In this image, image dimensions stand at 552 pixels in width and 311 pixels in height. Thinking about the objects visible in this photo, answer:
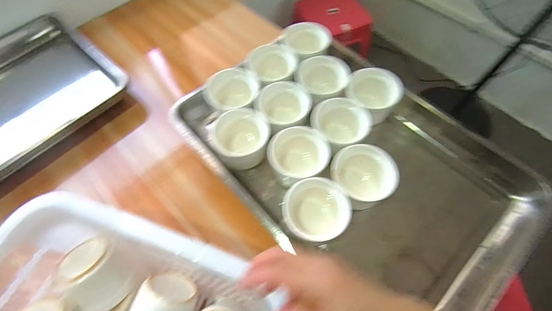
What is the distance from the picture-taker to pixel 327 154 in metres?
0.455

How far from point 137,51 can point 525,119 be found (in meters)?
2.179

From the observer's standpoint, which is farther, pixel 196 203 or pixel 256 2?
pixel 256 2

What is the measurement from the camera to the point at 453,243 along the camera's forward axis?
43.9cm

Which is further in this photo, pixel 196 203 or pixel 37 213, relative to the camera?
pixel 196 203

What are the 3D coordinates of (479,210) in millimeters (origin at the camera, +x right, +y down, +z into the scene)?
(347, 94, 462)

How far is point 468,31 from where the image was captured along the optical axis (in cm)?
136.5

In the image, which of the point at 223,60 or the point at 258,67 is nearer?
the point at 258,67

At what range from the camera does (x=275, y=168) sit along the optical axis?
1.489 ft

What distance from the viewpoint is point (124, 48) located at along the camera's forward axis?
0.770m

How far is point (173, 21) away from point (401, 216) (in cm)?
86.3

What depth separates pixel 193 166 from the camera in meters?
0.577

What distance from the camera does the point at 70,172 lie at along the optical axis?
0.636m

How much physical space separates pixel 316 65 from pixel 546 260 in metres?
1.559

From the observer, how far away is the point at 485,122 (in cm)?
150.8

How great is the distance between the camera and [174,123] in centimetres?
50.8

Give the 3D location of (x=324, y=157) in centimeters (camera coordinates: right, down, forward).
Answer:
(8.1, 0.3, 45.7)

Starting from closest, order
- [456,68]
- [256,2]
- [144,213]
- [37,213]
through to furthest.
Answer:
[37,213], [144,213], [256,2], [456,68]

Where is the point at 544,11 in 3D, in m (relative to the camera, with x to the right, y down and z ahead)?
(0.902, -0.482, 0.907)

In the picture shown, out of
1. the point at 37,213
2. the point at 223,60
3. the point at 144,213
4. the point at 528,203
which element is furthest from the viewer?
the point at 223,60

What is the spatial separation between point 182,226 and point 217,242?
79 millimetres

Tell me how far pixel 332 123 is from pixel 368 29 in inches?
36.48

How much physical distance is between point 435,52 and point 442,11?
23.3 centimetres
